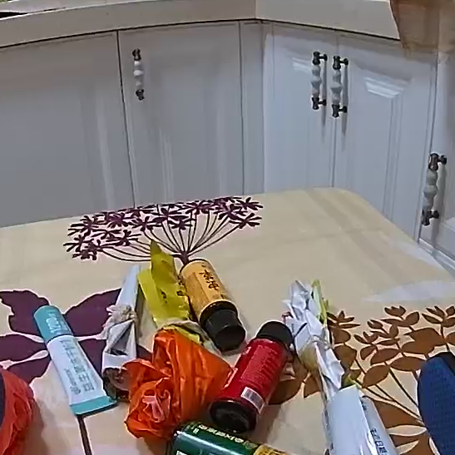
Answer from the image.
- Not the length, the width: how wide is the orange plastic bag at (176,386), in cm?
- 4.2 cm
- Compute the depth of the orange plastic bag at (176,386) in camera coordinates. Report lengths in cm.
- 22.4 cm
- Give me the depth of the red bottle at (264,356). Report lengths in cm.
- 25.4 cm
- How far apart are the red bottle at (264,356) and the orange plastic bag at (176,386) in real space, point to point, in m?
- 0.052 m
